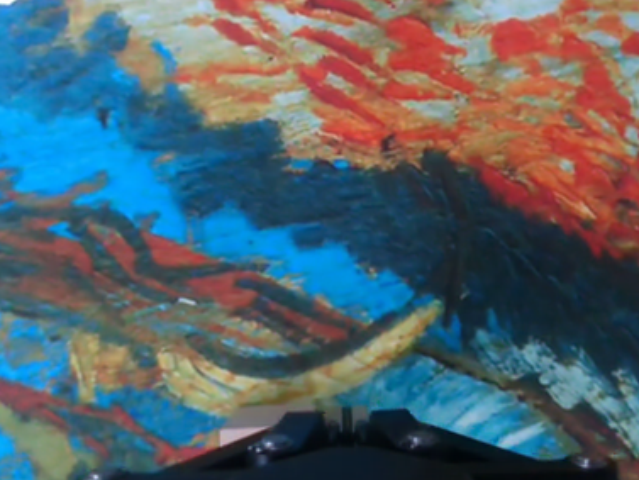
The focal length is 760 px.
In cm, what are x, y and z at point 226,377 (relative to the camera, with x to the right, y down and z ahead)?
(-3.4, 5.0, 28.5)

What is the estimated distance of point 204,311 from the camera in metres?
0.28

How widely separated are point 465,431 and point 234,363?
0.09 metres

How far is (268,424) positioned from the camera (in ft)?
0.88

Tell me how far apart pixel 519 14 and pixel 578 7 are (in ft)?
0.07

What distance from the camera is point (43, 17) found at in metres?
0.28

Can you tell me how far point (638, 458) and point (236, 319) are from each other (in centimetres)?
15.3

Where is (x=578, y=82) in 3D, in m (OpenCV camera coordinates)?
(0.094, -0.057, 0.270)

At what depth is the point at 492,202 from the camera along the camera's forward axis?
27.5cm

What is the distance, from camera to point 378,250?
0.28 m

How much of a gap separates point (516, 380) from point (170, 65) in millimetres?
170

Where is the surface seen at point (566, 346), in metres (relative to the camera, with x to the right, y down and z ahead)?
(0.090, 0.039, 0.275)

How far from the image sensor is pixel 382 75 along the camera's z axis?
0.28m

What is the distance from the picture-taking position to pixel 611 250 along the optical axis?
0.27m

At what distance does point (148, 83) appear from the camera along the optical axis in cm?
28.2

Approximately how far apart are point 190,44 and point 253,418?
0.14 meters

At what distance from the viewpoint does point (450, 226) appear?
0.907 feet

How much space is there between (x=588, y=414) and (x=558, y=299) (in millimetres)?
43
